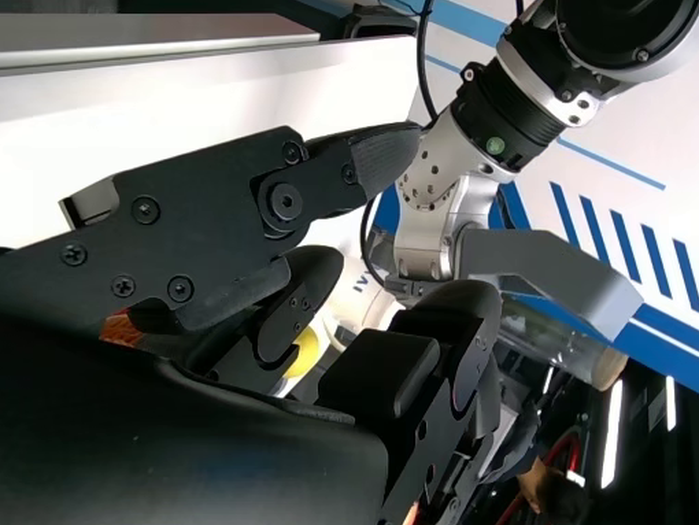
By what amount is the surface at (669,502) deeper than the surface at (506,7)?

Around 2.07 m

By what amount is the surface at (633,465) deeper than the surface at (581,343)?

Around 2.36 m

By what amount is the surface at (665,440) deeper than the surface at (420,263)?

Around 3.20 m

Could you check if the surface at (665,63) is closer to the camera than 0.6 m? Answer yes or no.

Yes

